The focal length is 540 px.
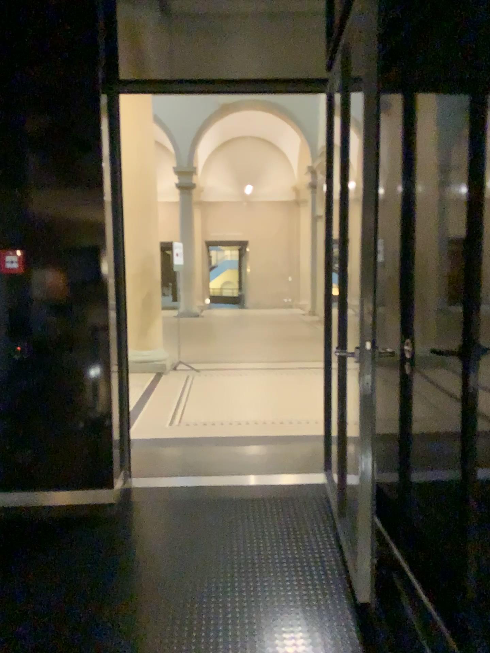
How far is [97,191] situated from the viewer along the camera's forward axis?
10.2ft

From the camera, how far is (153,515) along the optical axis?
10.3 ft

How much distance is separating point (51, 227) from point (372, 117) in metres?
1.93

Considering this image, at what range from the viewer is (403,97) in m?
2.13

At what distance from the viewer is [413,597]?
221 cm

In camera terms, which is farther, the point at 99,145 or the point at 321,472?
the point at 321,472

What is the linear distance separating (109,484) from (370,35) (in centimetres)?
274

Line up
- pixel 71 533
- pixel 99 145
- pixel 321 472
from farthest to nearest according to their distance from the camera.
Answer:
pixel 321 472 → pixel 99 145 → pixel 71 533

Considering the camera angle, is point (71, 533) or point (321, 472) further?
point (321, 472)

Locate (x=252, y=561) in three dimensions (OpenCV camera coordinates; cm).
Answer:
(4, 120, 268)

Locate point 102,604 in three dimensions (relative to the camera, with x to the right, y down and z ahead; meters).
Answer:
(-0.62, 1.24, 2.35)

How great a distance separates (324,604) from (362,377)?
103cm

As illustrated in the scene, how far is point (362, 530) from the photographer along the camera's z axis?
2.20 m

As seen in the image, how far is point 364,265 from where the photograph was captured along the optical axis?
2096mm

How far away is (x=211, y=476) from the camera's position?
144 inches

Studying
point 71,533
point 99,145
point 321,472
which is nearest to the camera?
point 71,533

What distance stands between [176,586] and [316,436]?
2.25m

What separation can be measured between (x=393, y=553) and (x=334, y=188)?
6.23ft

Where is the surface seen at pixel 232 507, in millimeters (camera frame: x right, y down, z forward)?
(-70, 1120, 3217)

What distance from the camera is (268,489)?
3.43 metres

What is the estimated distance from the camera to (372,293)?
7.04 feet

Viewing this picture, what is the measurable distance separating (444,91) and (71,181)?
81.1 inches
